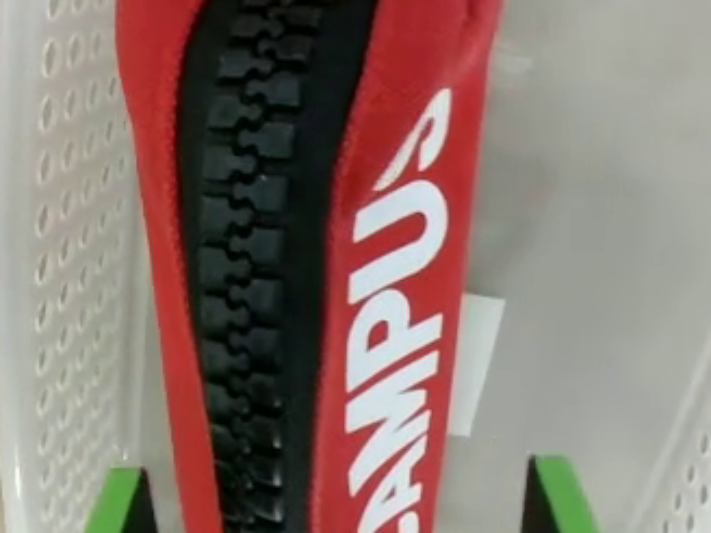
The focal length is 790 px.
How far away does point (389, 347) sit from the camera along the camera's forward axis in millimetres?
193

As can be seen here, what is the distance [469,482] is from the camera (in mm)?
259

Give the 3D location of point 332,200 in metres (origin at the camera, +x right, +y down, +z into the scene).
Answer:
(-0.003, -0.010, 0.121)

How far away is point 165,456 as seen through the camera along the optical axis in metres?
0.259

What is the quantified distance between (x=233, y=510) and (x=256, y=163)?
0.064 metres

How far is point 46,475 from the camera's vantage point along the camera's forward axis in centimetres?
19.5

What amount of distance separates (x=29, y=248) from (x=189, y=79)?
0.212 feet

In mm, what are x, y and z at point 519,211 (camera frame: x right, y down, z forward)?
(47, -16, 223)

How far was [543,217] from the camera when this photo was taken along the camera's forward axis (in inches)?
8.80

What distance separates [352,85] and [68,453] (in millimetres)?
142

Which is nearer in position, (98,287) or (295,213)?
(295,213)

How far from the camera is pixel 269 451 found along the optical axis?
129 millimetres

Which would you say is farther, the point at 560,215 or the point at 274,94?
the point at 560,215

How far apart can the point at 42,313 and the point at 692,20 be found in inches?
7.42

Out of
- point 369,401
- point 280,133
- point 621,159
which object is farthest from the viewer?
point 621,159

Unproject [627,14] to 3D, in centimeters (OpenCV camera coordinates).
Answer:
(7.5, -6.9, 20.1)

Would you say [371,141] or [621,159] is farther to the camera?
[621,159]

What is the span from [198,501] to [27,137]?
0.082 meters

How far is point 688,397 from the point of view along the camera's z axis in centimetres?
24.5

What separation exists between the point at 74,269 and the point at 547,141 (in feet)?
0.432

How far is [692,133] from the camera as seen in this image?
0.213 meters

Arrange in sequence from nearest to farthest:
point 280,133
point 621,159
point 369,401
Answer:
point 280,133
point 369,401
point 621,159

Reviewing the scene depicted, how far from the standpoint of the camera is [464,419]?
0.817ft
